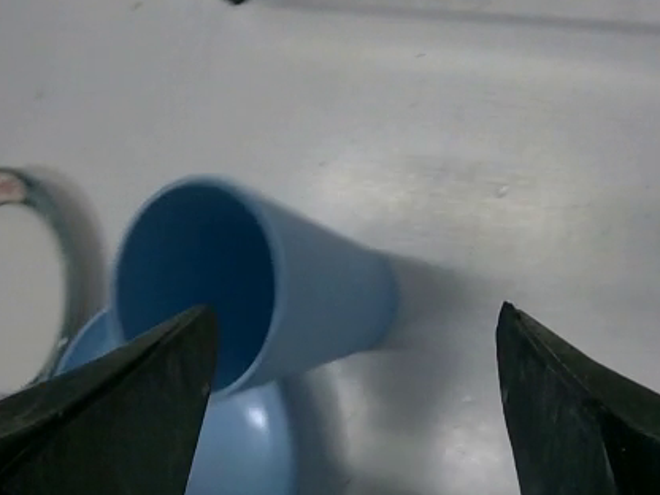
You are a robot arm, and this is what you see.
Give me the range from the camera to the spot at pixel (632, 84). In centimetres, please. ~28.3 centimetres
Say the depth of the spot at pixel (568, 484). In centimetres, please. ~9.0 centimetres
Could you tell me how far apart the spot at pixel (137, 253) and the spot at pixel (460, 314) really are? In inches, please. ~6.2 inches
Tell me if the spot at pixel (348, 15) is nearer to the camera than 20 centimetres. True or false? False
